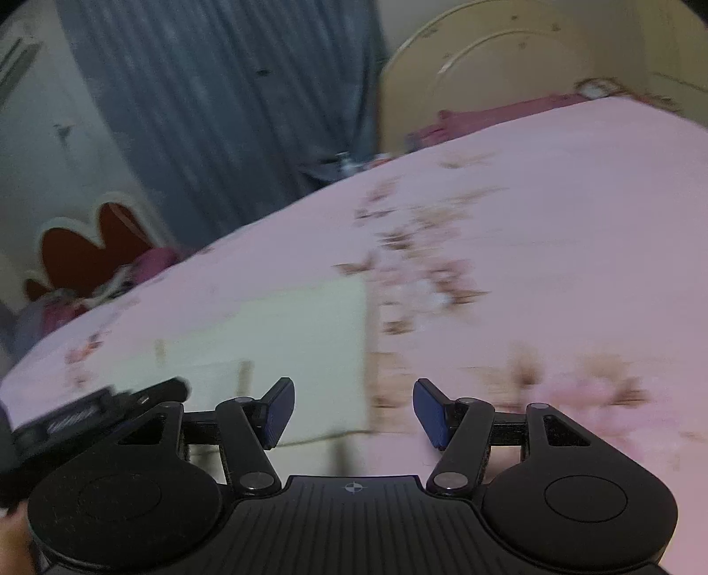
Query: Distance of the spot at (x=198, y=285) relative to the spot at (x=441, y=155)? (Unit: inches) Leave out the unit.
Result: 17.2
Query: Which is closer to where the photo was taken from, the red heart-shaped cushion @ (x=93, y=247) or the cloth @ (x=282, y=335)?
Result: cloth
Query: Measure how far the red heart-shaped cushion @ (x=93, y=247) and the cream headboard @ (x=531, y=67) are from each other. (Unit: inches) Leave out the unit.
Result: 105.9
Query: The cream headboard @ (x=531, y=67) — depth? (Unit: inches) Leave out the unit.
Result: 47.6
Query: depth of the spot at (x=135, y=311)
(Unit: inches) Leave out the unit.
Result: 19.4
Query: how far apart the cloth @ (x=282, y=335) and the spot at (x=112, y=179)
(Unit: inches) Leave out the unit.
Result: 70.9
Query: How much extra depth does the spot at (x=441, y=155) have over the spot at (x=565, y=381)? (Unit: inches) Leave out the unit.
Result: 11.9
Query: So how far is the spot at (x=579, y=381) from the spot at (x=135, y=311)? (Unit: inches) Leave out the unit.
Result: 24.5
